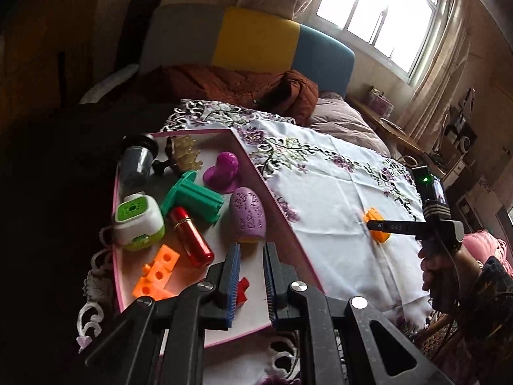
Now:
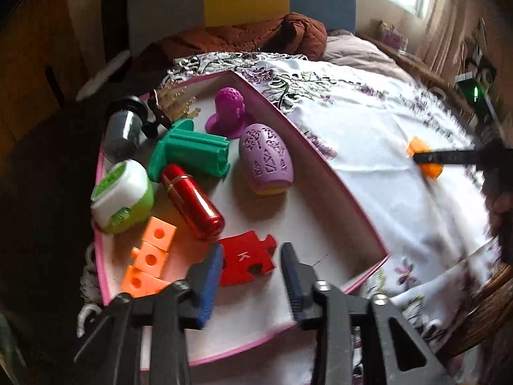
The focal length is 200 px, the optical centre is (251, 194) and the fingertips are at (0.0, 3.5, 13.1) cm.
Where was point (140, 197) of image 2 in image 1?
[159, 229]
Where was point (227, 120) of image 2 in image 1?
[223, 178]
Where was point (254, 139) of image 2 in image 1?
[242, 201]
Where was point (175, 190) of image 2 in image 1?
[181, 228]
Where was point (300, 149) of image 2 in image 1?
[272, 212]
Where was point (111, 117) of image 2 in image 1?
[127, 148]
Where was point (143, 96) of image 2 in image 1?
[155, 134]
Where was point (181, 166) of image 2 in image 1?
[186, 210]
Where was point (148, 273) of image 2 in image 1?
[156, 285]
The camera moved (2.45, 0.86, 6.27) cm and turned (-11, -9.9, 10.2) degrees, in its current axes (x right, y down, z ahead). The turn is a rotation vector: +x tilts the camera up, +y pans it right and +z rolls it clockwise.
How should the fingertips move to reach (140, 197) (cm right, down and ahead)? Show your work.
Same point in image 1: (159, 229)
Lens distortion: significant, but it mostly cancels in the depth
With the camera's turn undone = (159, 229) rotated by (11, 9.9, -10.2) degrees = (203, 201)
Disparity in x = 203 − 140 = 63 px
Pixels from centre = 203 − 251 = -48 px
Depth = (focal length × move right − pixels from centre × move ahead) ÷ disparity = (200 × 2.45 − (-48) × 6.27) ÷ 63 = (490 − (-300.96)) ÷ 63 = 790.96 ÷ 63 = 12.6 cm
Right of the camera ≈ -7.8 cm
Down from the camera ≈ 0.2 cm
Offset = (right, down, depth) − fingertips = (-7.8, 0.2, 12.6) − (0.0, 3.5, 13.1) = (-7.8, -3.3, -0.5) cm
Between the fingers? no
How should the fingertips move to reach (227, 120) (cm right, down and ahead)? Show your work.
Same point in image 1: (223, 178)
Lens distortion: small
With the camera's turn undone = (223, 178) rotated by (11, 9.9, -10.2) degrees = (251, 141)
Disparity in x = 251 − 227 = 24 px
Pixels from centre = 251 − 251 = 0 px
Depth = (focal length × move right − pixels from centre × move ahead) ÷ disparity = (200 × 2.45 − 0 × 6.27) ÷ 24 = (490 − 0) ÷ 24 = 490 ÷ 24 = 20.4 cm
Right of the camera ≈ -2.6 cm
Down from the camera ≈ -8.0 cm
Offset = (right, down, depth) − fingertips = (-2.6, -8.0, 20.4) − (0.0, 3.5, 13.1) = (-2.6, -11.5, 7.3) cm
Between the fingers? no
